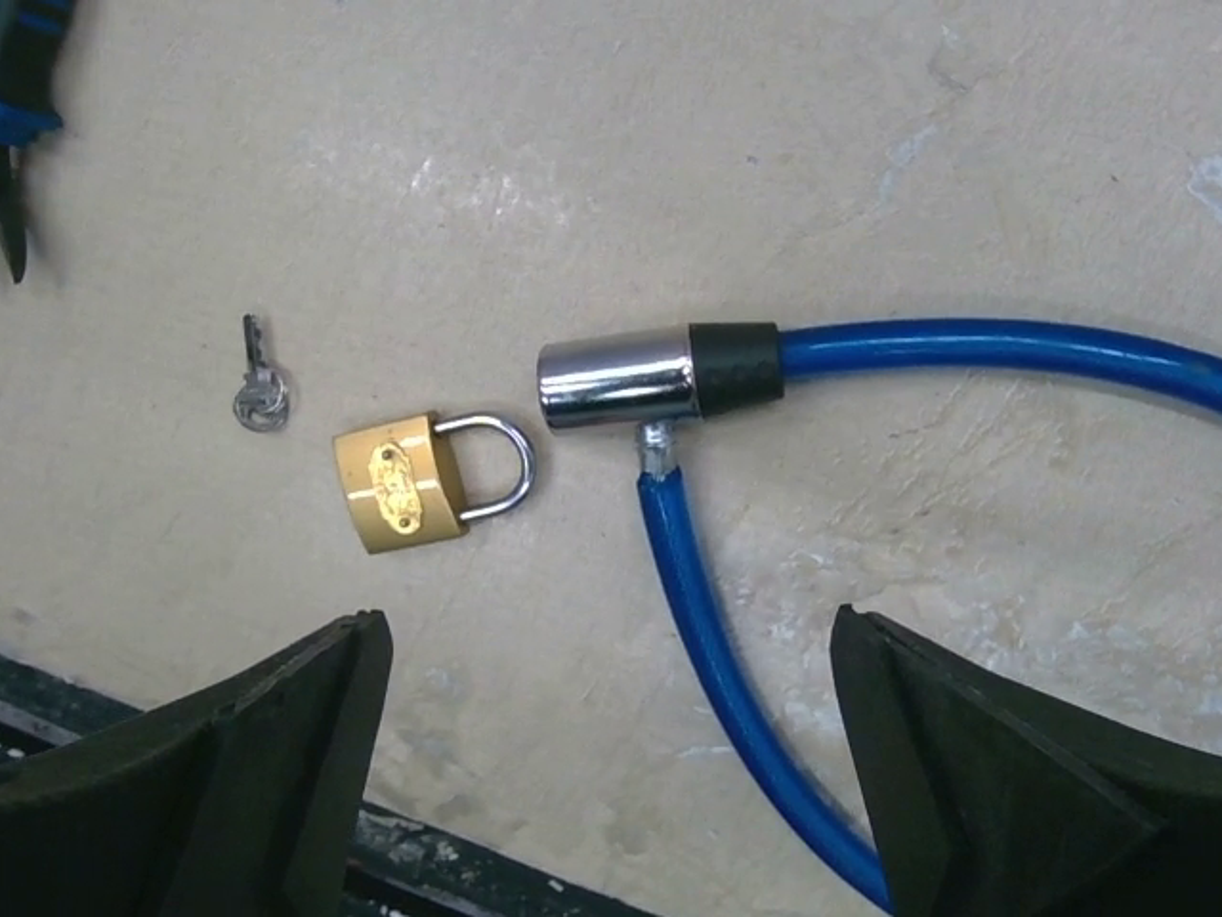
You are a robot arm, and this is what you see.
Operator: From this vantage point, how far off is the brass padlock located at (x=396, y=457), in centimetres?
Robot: 23.3 cm
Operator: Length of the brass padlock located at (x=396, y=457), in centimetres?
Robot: 5.5 cm
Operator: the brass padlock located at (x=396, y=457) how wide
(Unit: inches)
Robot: 1.4 in
